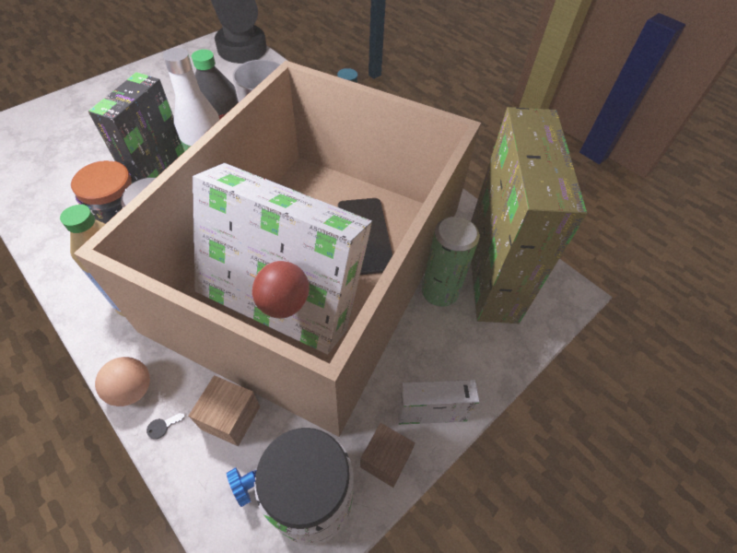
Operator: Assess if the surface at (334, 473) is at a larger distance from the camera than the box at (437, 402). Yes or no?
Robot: No.
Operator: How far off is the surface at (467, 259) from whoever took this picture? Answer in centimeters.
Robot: 55.7 cm.
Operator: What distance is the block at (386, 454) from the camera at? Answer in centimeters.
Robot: 48.8 cm.
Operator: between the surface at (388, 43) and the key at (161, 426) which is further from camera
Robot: The surface at (388, 43).
